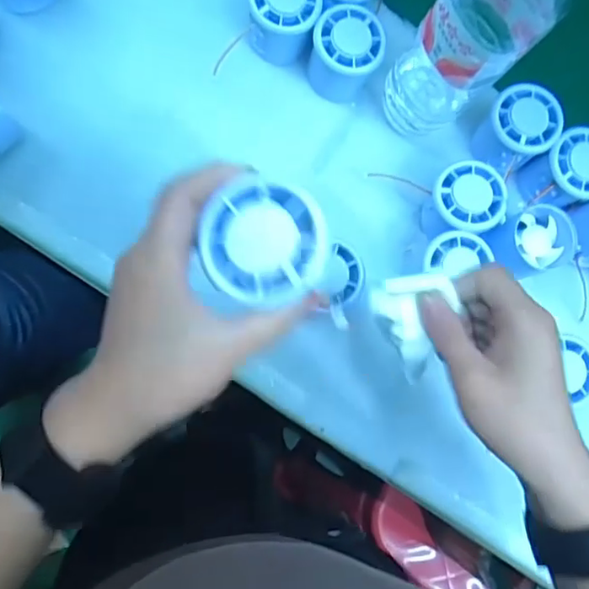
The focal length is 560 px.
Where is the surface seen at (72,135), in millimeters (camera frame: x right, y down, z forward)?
(-177, -127, 444)

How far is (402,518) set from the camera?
699 millimetres

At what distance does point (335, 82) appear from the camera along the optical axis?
47.4cm

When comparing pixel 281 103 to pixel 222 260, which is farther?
pixel 281 103

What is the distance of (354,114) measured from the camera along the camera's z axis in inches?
18.71

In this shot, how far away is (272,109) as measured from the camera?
0.466m

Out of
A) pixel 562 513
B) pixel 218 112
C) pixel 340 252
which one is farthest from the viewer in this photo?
pixel 218 112

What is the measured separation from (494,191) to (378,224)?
0.314 feet

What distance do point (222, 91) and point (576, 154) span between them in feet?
0.939

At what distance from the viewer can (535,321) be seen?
25.7 cm

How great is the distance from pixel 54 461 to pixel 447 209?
0.314 meters

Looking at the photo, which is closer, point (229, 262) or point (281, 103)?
point (229, 262)

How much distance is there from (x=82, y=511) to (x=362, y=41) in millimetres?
368

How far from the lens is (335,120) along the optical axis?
47.4 centimetres

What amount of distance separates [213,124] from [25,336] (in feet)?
0.722

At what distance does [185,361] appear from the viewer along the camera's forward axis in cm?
23.1

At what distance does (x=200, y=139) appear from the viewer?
45.6cm

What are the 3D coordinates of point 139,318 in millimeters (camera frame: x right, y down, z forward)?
(-63, 10, 227)

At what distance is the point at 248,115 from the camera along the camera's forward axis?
0.463 m

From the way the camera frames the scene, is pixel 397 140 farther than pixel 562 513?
Yes

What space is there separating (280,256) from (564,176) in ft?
0.990

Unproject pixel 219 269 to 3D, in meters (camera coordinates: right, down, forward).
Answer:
(-0.032, -0.011, 0.239)

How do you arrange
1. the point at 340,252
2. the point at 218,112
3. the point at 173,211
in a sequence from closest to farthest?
the point at 173,211 < the point at 340,252 < the point at 218,112
